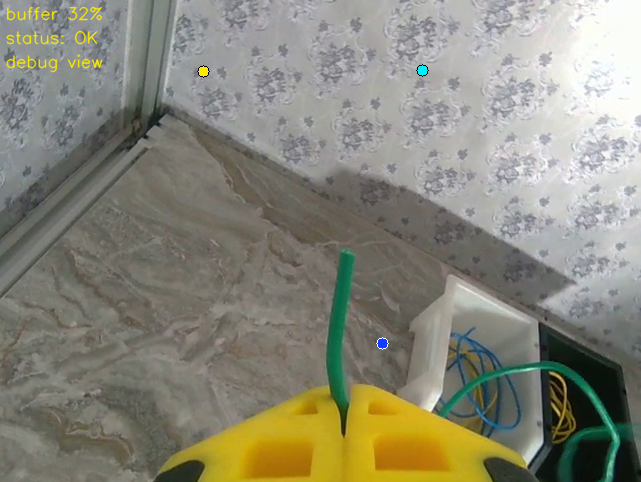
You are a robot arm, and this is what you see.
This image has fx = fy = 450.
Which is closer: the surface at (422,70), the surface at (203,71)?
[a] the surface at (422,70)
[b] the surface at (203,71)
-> [a]
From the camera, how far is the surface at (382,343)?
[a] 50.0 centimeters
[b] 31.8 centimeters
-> [a]
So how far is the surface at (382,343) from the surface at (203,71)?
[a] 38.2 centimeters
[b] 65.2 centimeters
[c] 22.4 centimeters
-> [a]
